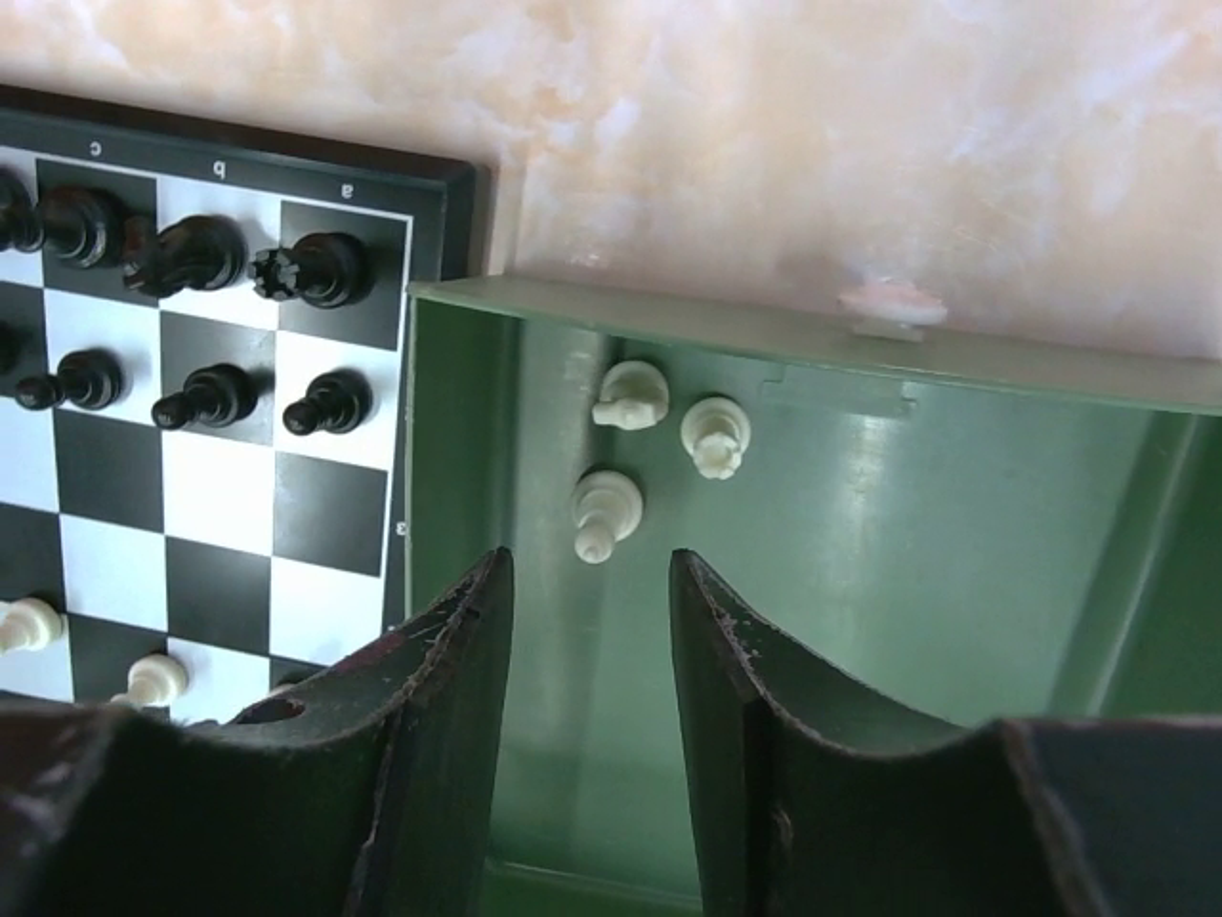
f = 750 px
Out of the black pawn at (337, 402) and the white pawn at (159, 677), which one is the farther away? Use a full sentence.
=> Comparing the black pawn at (337, 402) with the white pawn at (159, 677), the object at greater depth is the white pawn.
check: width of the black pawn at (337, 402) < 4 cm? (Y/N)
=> Y
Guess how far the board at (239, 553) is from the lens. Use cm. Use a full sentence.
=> The camera is separated from the board at (239, 553) by 21 cm.
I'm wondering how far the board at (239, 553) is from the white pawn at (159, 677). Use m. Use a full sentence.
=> The straight-line distance between the white pawn at (159, 677) and the board at (239, 553) is 0.05 m.
